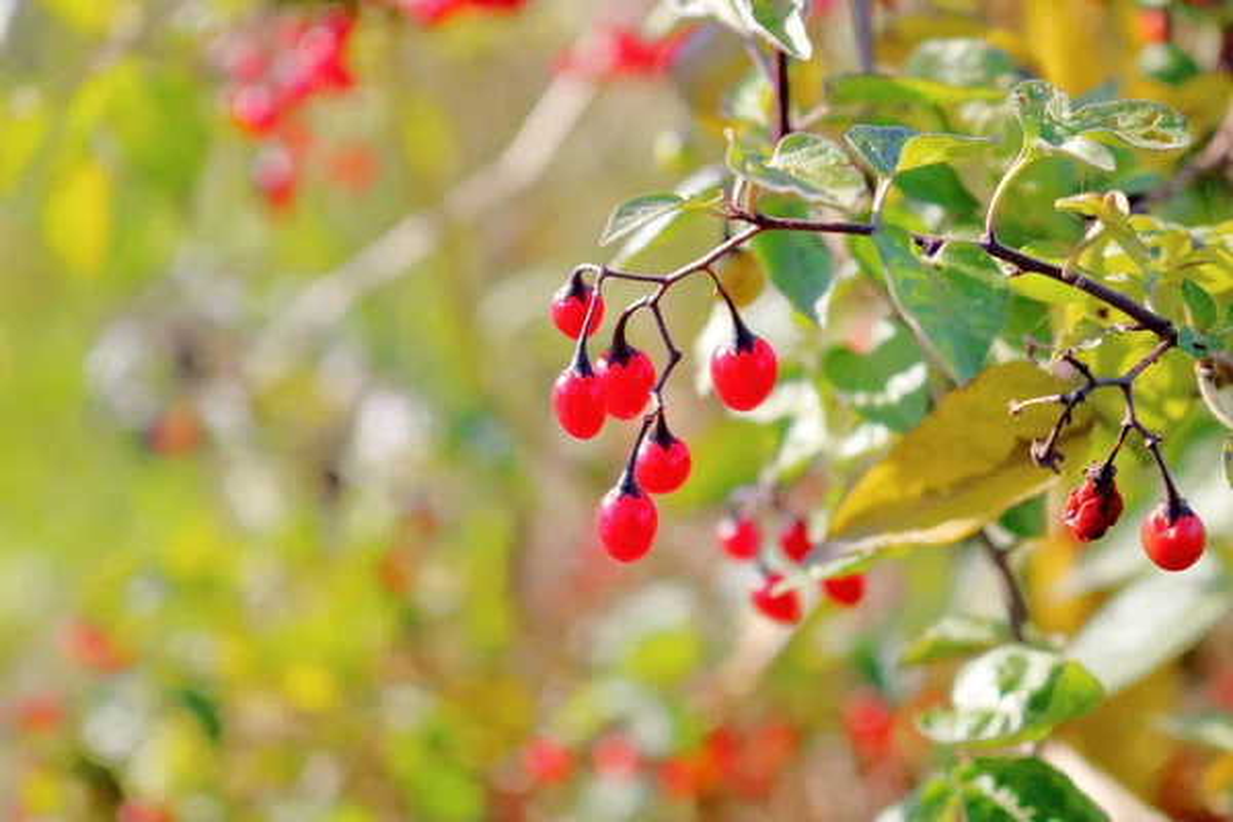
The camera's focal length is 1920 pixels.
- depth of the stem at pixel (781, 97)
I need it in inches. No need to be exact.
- 11 in
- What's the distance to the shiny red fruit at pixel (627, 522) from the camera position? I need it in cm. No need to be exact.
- 27 cm
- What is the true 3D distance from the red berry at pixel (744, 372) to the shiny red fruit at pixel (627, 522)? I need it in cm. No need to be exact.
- 3 cm
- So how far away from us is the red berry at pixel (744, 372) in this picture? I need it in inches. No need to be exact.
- 10 in
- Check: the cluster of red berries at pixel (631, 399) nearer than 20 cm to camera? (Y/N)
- N
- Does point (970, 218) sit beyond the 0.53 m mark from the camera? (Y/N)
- N
